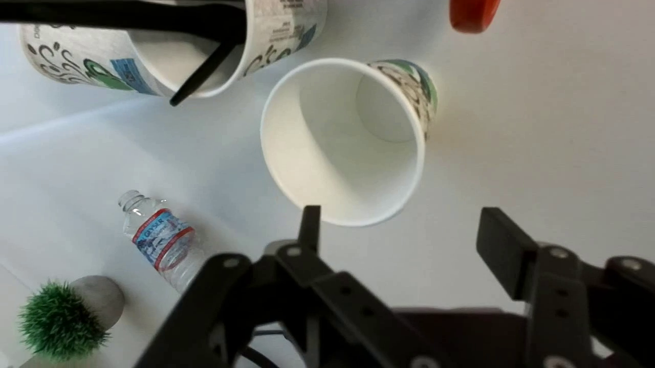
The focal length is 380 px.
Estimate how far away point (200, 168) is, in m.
0.400
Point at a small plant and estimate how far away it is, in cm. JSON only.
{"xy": [64, 322], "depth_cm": 49.4}
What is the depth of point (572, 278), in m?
0.103
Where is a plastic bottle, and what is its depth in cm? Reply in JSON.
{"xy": [160, 237], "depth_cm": 38.6}
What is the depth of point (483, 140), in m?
0.264
